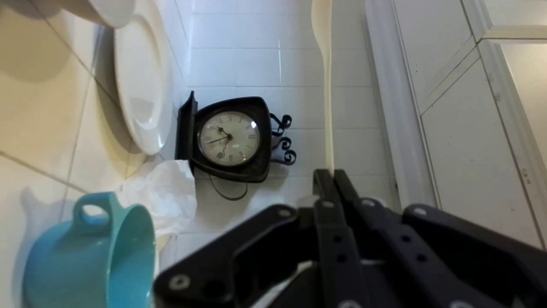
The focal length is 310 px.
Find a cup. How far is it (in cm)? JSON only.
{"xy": [72, 265], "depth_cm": 20.5}
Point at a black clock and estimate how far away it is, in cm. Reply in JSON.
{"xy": [230, 139], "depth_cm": 66.9}
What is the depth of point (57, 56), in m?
0.255
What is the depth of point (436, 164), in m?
0.562
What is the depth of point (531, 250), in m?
0.098
